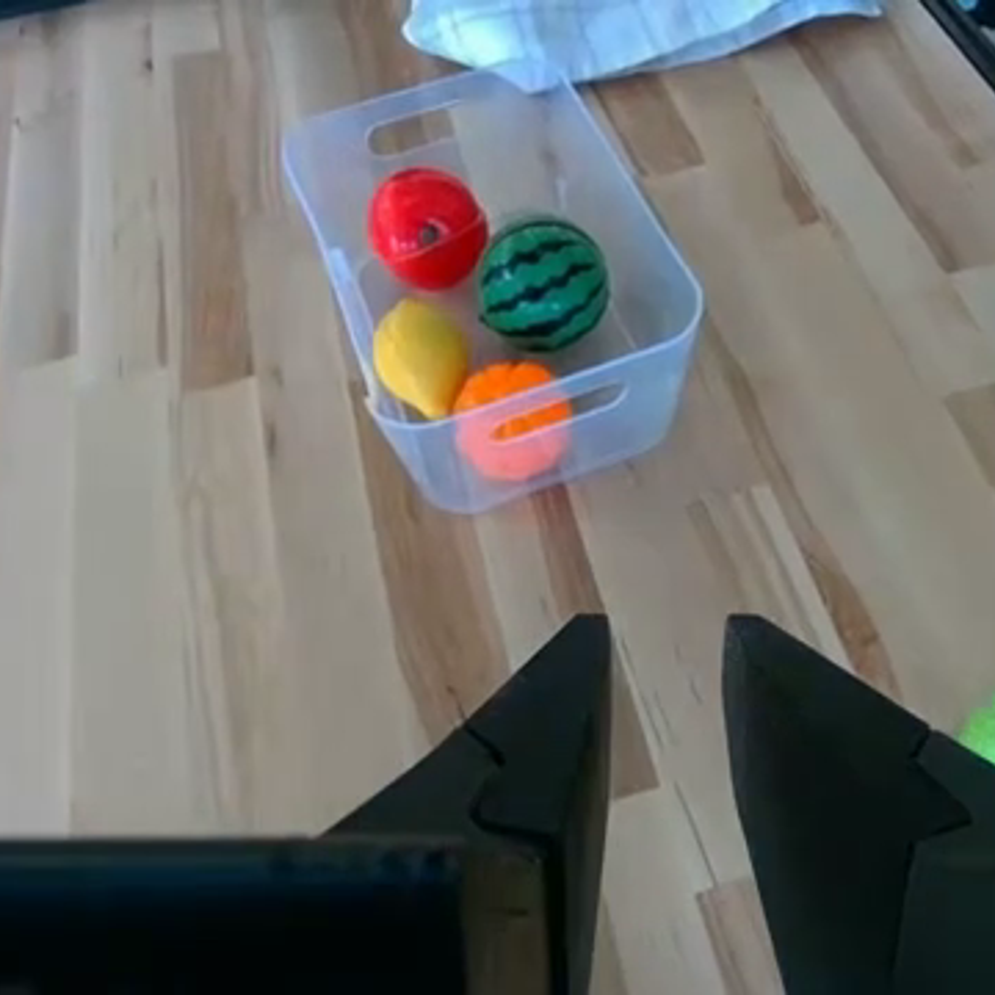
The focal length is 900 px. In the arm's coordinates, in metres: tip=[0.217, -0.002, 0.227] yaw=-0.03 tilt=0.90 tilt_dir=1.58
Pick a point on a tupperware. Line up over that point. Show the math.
Tupperware: at (623, 374)
Where the gripper would land: (674, 920)
Error right in the image ≈ -0.012 m
Error up in the image ≈ 0.188 m
Image right, in the arm's axes = (cos(yaw), sin(yaw)) = (cos(-0.03), sin(-0.03)) = (1.000, -0.030)
Image up, in the arm's axes = (-sin(yaw), cos(yaw)) = (0.030, 1.000)
Move = error right × image right + error up × image up = -0.012 × (1.000, -0.030) + 0.188 × (0.030, 1.000) = (-0.006, 0.188) m
Goal = tip + move = (0.217, -0.002) + (-0.006, 0.188) = (0.211, 0.186) m
Distance to move = √((-0.006)² + 0.188²) = 0.188 m
Lined up to begin with (within 0.02 m)? 0.188 ≥ 0.02, so no
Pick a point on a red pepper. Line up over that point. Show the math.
Red pepper: at (427, 222)
Where the gripper would land: (674, 920)
Error right in the image ≈ -0.106 m
Error up in the image ≈ 0.303 m
Image right, in the arm's axes = (cos(yaw), sin(yaw)) = (cos(-0.03), sin(-0.03)) = (1.000, -0.030)
Image up, in the arm's axes = (-sin(yaw), cos(yaw)) = (0.030, 1.000)
Move = error right × image right + error up × image up = -0.106 × (1.000, -0.030) + 0.303 × (0.030, 1.000) = (-0.097, 0.306) m
Goal = tip + move = (0.217, -0.002) + (-0.097, 0.306) = (0.120, 0.304) m
Distance to move = √((-0.097)² + 0.306²) = 0.321 m
Lined up to begin with (within 0.02 m)? 0.321 ≥ 0.02, so no
